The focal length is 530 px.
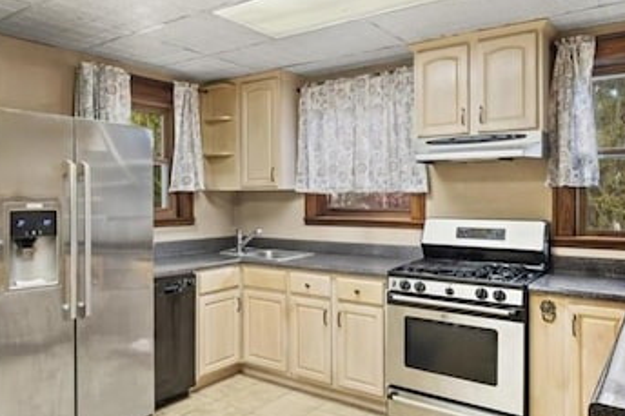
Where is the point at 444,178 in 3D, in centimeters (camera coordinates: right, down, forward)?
(92, -21, 378)

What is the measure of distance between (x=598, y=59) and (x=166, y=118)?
3.08 metres

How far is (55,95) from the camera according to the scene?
11.2ft

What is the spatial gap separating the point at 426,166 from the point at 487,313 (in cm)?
123

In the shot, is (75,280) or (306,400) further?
(306,400)

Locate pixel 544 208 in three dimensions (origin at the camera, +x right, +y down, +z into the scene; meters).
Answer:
(1.45, 0.00, 3.43)

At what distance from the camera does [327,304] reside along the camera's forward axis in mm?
3617

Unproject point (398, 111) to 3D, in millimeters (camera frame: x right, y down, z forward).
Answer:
(613, -698, 3855)

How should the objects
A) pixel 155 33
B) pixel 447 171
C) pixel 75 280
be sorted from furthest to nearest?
1. pixel 447 171
2. pixel 155 33
3. pixel 75 280

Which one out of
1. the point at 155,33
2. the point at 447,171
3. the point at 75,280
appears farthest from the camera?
the point at 447,171

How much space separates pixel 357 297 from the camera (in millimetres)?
3490

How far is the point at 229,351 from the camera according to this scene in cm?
392

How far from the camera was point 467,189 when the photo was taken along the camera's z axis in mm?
3695

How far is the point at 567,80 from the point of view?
321 cm

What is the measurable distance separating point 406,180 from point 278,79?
1.29 m

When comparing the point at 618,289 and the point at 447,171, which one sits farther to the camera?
the point at 447,171

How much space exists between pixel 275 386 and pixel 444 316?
58.3 inches

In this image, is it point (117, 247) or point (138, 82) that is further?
point (138, 82)

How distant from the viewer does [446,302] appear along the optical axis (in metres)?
3.10

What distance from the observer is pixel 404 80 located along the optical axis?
12.5 ft

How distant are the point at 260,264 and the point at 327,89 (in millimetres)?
1469

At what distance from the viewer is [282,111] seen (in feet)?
13.7

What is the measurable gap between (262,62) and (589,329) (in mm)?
2710
